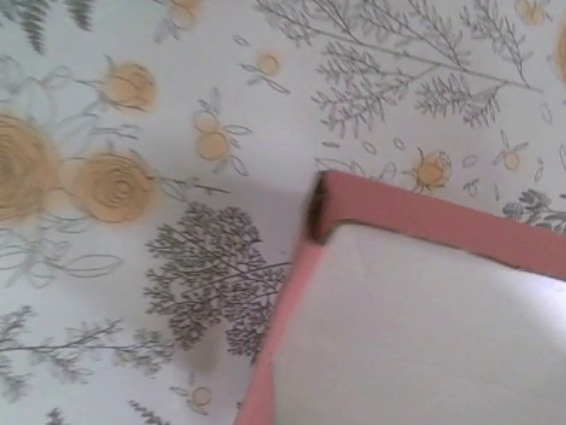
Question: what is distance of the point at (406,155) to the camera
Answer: 25.9 centimeters.

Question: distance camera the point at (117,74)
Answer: Depth: 21.9 centimeters.

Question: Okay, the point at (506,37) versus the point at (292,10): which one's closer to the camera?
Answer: The point at (292,10), I think.

